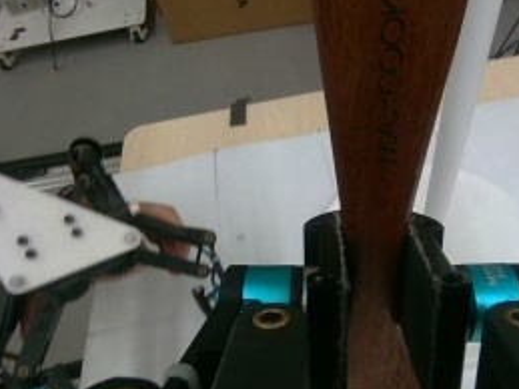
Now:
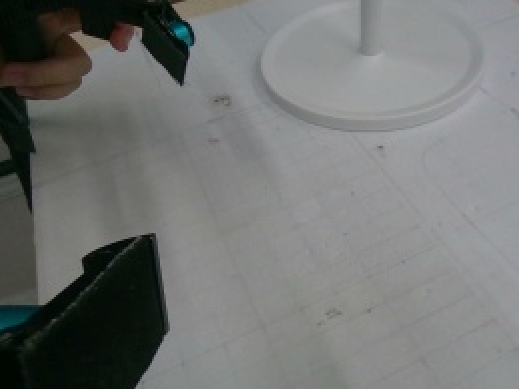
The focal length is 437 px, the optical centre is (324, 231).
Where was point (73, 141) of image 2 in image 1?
[130, 284]
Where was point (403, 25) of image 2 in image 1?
[472, 216]
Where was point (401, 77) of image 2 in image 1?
hidden
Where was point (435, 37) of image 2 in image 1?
[501, 246]
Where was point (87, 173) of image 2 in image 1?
[133, 331]
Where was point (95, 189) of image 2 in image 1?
[135, 355]
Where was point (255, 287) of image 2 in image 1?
out of view
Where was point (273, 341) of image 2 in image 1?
out of view
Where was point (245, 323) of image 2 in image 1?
out of view
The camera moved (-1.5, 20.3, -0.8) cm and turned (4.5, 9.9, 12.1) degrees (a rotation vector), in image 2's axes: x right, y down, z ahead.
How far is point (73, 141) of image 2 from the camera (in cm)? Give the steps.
Match in image 1: (130, 284)
Lens distortion: small
Without the rotation = (130, 284) rotated by (-4.5, -9.9, -12.1) degrees = (49, 379)
Shift in y = 379 - 141 = 238 px
Pixels from centre = 379 - 231 = 148 px
Depth = (focal length * move down - pixels from centre * move ahead) / shift = (437 * 20.3 - 148 * (-0.8)) / 238 = (8871.1 - (-118.4)) / 238 = 8989.5 / 238 = 37.8 cm
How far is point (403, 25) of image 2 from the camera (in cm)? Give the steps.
Match in image 1: (472, 216)
Lens distortion: small
Without the rotation = (472, 216) rotated by (-4.5, -9.9, -12.1) degrees = (389, 228)
Shift in y = 228 - 25 = 203 px
Pixels from centre = 228 - 231 = -3 px
Depth = (focal length * move down - pixels from centre * move ahead) / shift = (437 * 20.3 - (-3) * (-0.8)) / 203 = (8871.1 - 2.4) / 203 = 8868.7 / 203 = 43.7 cm
